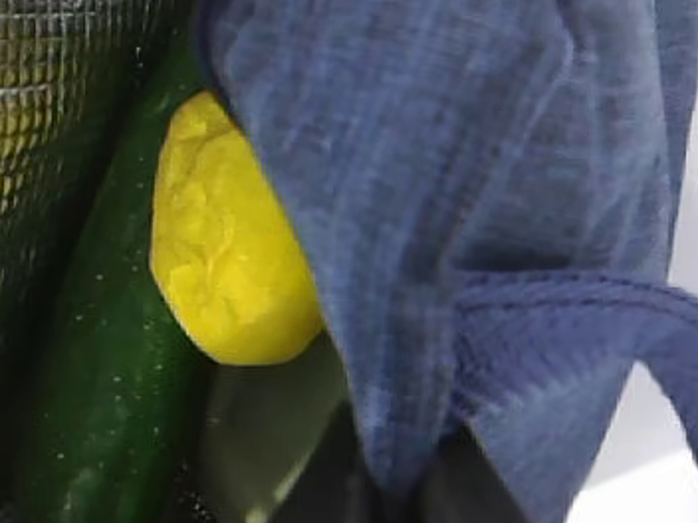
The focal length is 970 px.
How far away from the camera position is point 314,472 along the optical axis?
0.328 feet

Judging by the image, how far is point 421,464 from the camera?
104 millimetres

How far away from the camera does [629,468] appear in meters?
0.270

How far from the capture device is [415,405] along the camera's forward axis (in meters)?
0.102

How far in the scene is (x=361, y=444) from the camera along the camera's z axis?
0.104 metres

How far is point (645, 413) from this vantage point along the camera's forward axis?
0.266m

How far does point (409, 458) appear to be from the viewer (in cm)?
10.4
